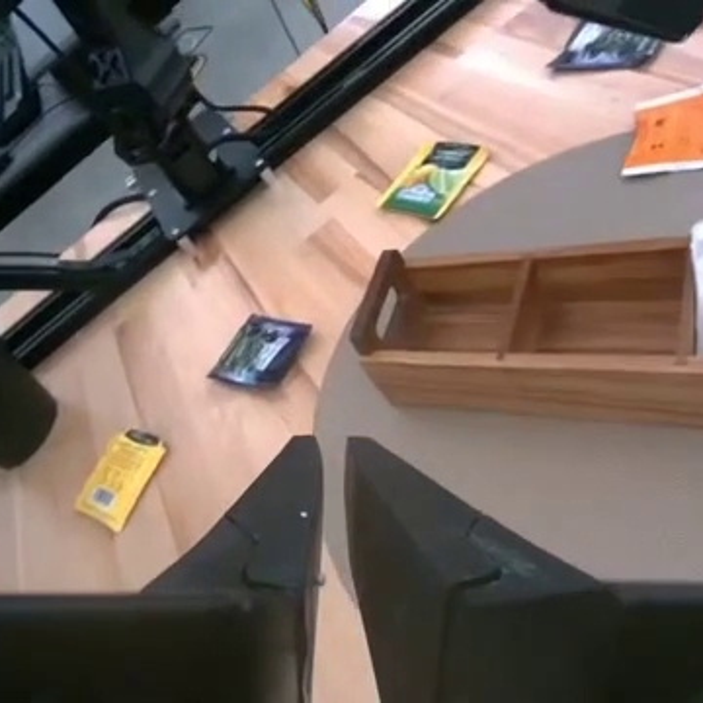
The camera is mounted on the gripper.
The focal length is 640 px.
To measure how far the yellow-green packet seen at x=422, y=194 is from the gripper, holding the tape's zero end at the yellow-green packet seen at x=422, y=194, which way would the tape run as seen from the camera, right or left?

Left.

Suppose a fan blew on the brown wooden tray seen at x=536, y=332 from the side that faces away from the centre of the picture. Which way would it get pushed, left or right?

Left.

